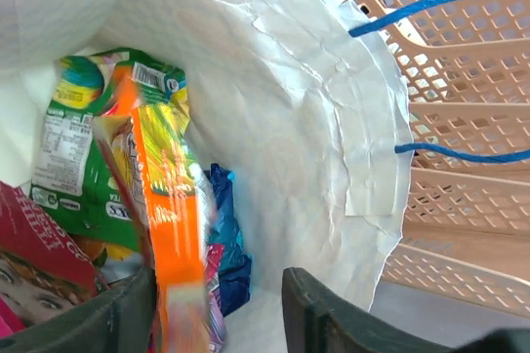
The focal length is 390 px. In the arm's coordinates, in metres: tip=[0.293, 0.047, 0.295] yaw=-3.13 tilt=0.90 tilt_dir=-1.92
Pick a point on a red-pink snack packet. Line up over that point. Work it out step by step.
Red-pink snack packet: at (28, 261)
Spot straight below the gripper: (127, 238)
Gap right in the picture ≈ -0.072 m
Gap up in the picture ≈ -0.008 m
Picture right, in the arm's axes = (cos(yaw), sin(yaw)) = (cos(-3.13), sin(-3.13)) = (-1.000, -0.012)
Picture up, in the arm's axes = (-sin(yaw), cos(yaw)) = (0.012, -1.000)
Move = gap right × picture right + gap up × picture up = -0.072 × (-1.000, -0.012) + (-0.008) × (0.012, -1.000) = (0.072, 0.009) m
Target = tip + move = (0.293, 0.047) + (0.072, 0.009) = (0.365, 0.056) m
Distance to move = √(0.072² + 0.009²) = 0.073 m
Lined up before moving (within 0.02 m)? 0.073 ≥ 0.02, so no
